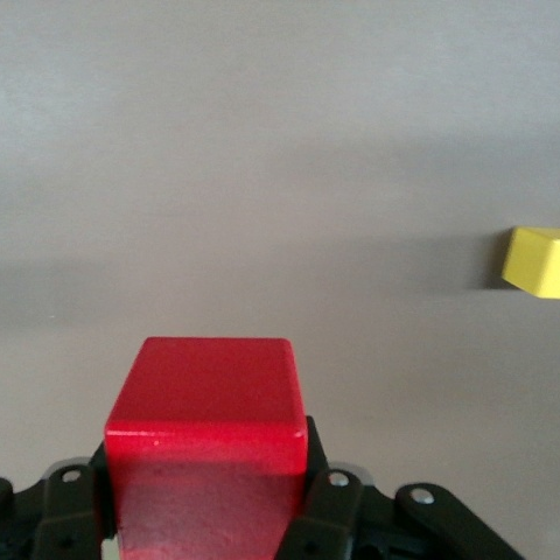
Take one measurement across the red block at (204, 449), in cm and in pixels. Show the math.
Real size ≈ 5.0 cm
Opposite edges: (105, 449), (306, 449)
Size in pixels = 306 − 105 = 201 px
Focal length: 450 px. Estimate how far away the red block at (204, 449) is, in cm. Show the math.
Depth = focal length × real size ÷ size in pixels = 450 × 5.0 ÷ 201 = 11.2 cm
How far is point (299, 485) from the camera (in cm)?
11.5
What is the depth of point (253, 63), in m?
0.35
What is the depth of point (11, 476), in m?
0.47
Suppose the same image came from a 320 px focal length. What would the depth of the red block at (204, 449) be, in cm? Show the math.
Depth = focal length × real size ÷ size in pixels = 320 × 5.0 ÷ 201 = 8.0 cm
